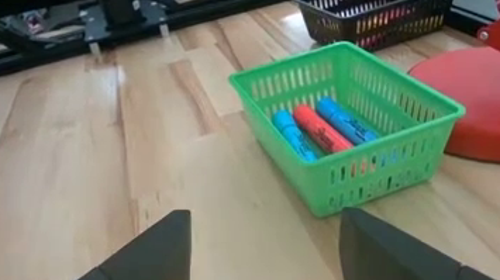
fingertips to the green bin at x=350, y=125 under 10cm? No
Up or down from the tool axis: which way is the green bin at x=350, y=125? Down
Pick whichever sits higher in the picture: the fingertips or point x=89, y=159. Point x=89, y=159
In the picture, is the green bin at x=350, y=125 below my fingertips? No
